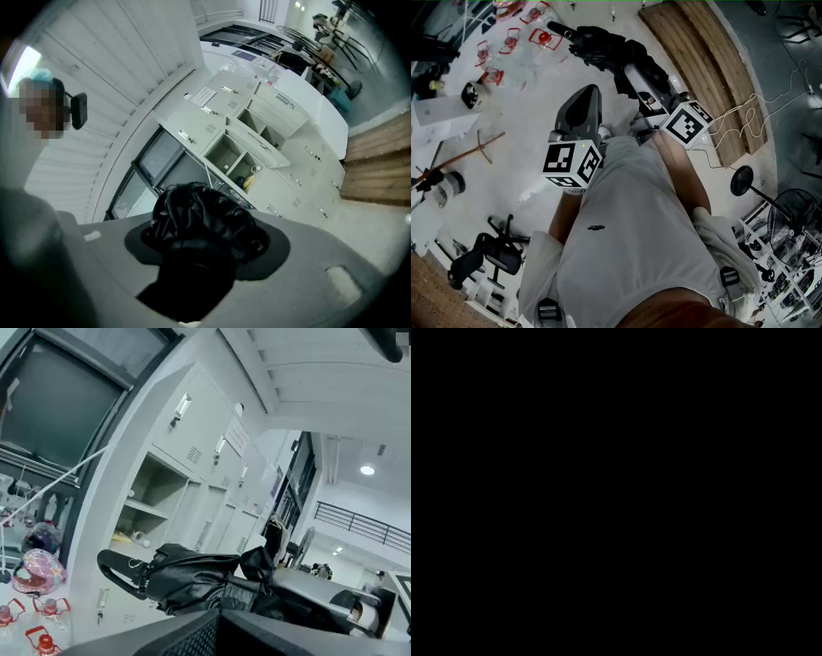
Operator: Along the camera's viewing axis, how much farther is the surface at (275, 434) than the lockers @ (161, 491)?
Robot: 124.0 cm.
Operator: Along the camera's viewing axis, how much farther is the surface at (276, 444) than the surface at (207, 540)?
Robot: 166.2 cm.
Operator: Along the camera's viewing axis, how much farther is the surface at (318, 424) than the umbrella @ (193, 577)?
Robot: 138.6 cm.
